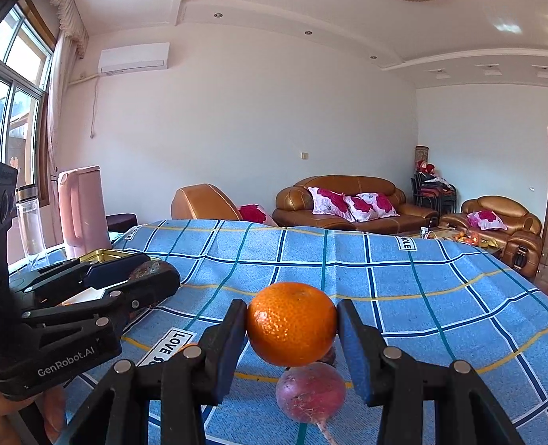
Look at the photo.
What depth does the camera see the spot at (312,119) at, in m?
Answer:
2.94
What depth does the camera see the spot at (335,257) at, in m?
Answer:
0.40
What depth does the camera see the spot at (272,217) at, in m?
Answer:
2.75
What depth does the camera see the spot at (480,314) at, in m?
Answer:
0.21
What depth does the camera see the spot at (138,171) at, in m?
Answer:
2.25
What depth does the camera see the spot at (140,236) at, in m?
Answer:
0.52
